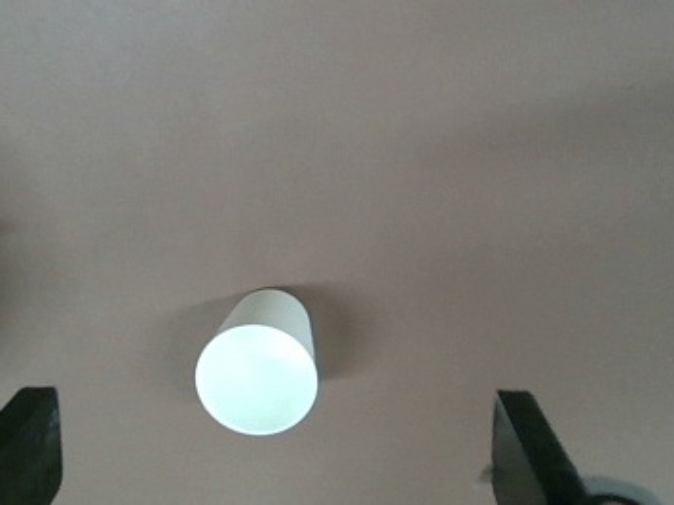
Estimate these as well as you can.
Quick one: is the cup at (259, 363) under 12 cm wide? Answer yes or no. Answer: Yes.
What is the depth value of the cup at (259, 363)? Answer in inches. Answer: 17.9 in.
